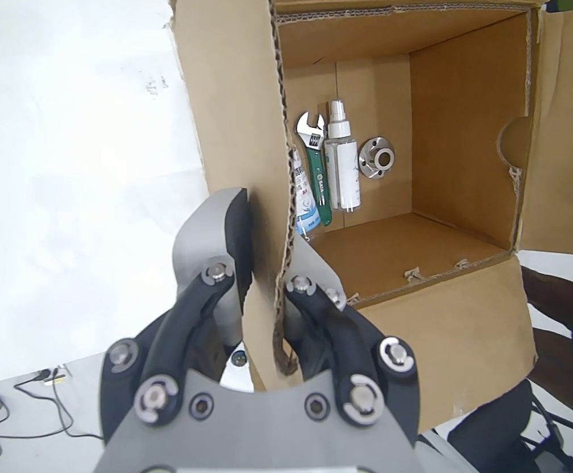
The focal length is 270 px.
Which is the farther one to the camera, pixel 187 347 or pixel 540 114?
pixel 540 114

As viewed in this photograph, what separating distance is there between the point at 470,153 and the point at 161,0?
0.352 meters

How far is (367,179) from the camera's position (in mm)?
345

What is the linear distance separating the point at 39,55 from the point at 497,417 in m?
1.776

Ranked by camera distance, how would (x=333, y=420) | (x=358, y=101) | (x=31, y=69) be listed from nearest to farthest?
(x=333, y=420) < (x=31, y=69) < (x=358, y=101)

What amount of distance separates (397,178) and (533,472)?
168.6 cm

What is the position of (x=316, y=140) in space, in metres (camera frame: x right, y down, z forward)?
(0.034, -0.108, 0.302)

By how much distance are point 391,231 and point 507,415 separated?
1433mm

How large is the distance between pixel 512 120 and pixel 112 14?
0.385 meters

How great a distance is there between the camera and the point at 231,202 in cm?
10.4

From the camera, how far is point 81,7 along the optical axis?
0.680 ft

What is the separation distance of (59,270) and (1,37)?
8.94 inches

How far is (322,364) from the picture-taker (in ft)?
0.257

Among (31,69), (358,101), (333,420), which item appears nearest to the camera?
(333,420)

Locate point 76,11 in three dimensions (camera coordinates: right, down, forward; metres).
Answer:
(-0.195, -0.208, 0.207)

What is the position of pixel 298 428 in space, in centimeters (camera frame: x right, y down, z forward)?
(0.2, 3.9, 5.8)

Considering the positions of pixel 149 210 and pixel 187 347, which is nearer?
pixel 187 347

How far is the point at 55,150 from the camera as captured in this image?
0.237 meters

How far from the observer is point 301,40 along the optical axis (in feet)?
0.686

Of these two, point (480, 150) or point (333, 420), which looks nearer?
point (333, 420)

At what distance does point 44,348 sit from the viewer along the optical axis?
0.937ft

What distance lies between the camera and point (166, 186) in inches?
11.13

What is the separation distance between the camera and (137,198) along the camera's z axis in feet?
0.903
